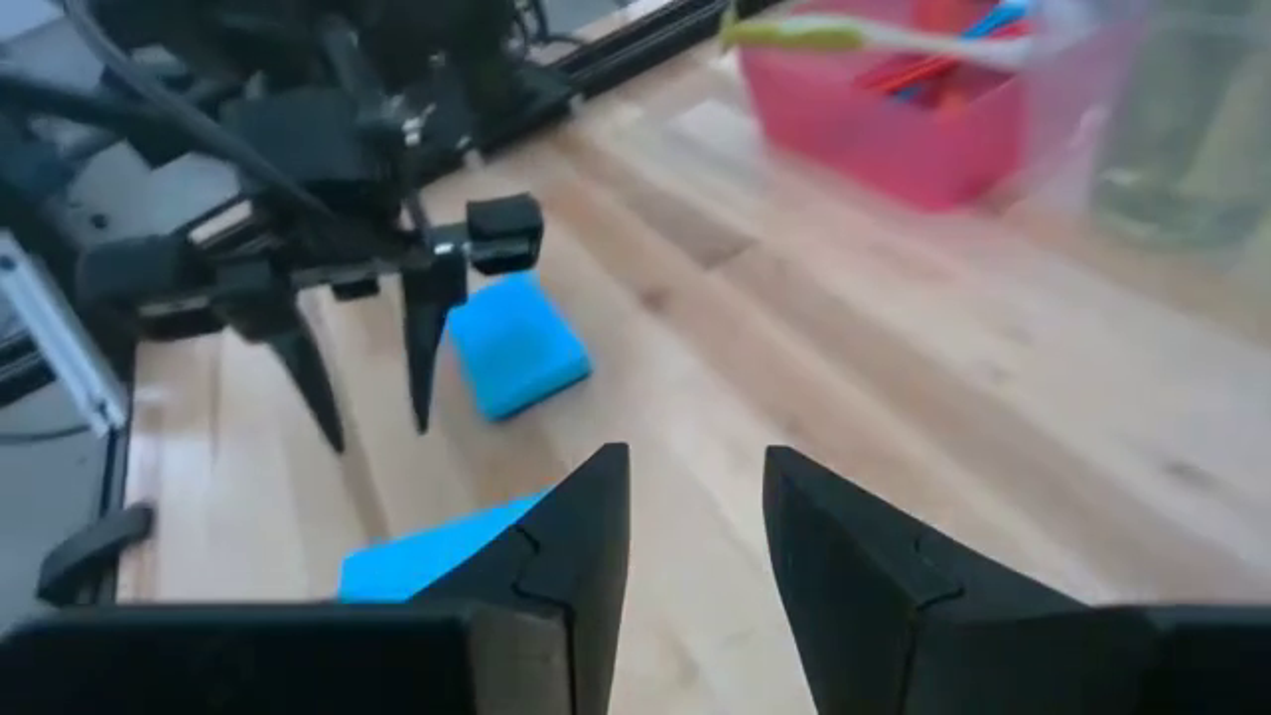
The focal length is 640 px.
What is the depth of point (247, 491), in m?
0.373
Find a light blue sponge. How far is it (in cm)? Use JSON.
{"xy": [523, 354], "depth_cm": 36.3}
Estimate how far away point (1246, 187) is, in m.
0.263
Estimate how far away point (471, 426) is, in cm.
35.7
